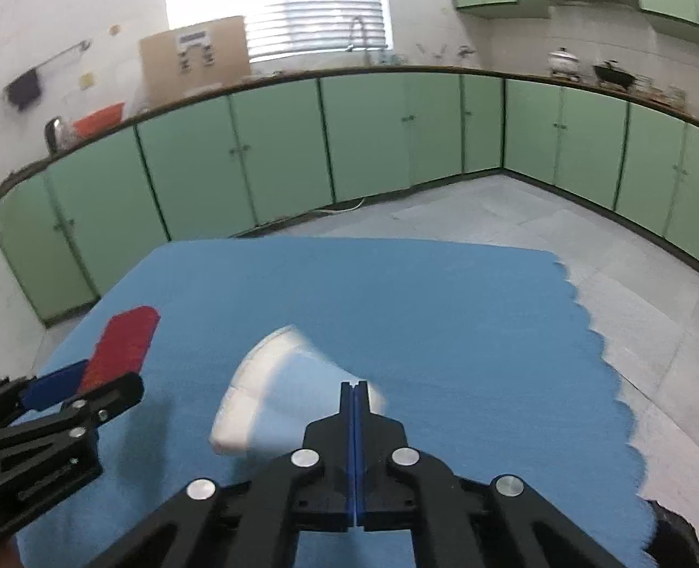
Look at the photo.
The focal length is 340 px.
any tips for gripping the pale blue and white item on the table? grip gently, close the jaws slowly
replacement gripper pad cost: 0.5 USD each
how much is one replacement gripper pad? One replacement gripper pad costs 0.5 USD.
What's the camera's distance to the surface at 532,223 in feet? The surface at 532,223 sits about 5ft away.
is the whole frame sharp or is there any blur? mostly sharp, slight softness and blur
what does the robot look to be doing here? tabletop manipulation, maybe handling a cloth or cup
